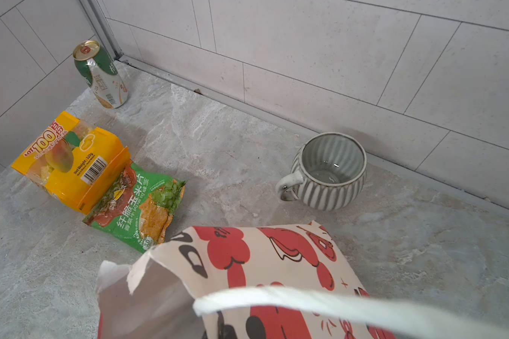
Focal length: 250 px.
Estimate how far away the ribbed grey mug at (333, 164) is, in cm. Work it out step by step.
Real size: about 10.8 cm
Endpoints: (307, 204), (351, 137)
Size in pixels = sqrt((351 - 307)^2 + (204 - 137)^2) = 80 px
Distance from the camera = focal length * real size / size in pixels = 250 * 10.8 / 80 = 33.8 cm
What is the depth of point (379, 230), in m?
0.371
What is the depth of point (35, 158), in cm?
43.9
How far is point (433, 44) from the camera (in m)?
0.287
